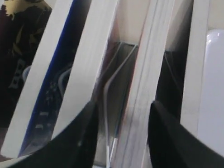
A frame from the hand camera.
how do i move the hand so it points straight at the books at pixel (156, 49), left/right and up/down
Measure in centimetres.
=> right by 2.0 / up by 2.9
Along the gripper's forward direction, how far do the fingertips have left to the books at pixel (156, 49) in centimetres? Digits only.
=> 3.0
